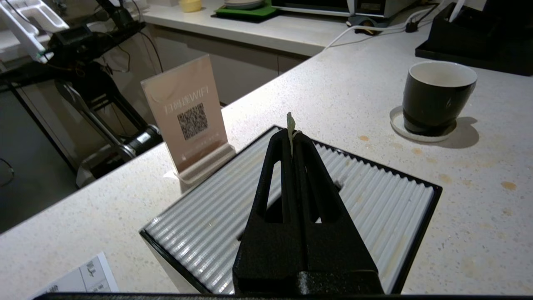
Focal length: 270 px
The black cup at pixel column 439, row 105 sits 38.7 centimeters from the camera.
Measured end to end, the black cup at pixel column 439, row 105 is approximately 12.1 centimeters.
